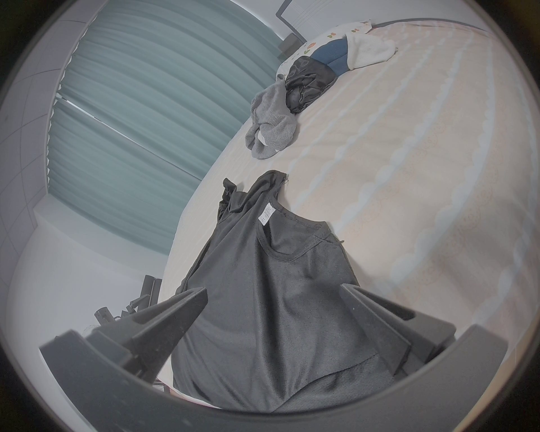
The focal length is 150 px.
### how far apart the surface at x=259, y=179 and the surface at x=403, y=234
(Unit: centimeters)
Looks like 22.7cm.

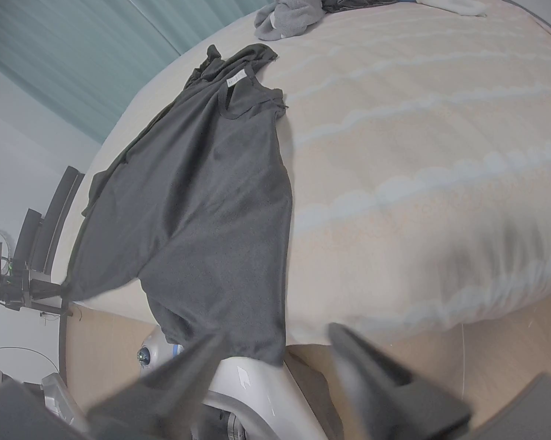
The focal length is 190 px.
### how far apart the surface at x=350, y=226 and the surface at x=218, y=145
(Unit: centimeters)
Looks like 16.9cm.

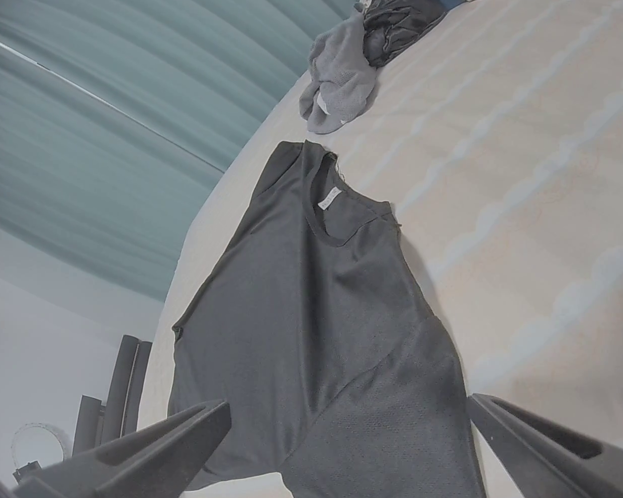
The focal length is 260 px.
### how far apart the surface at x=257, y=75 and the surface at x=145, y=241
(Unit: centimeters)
Looks like 154.3cm.

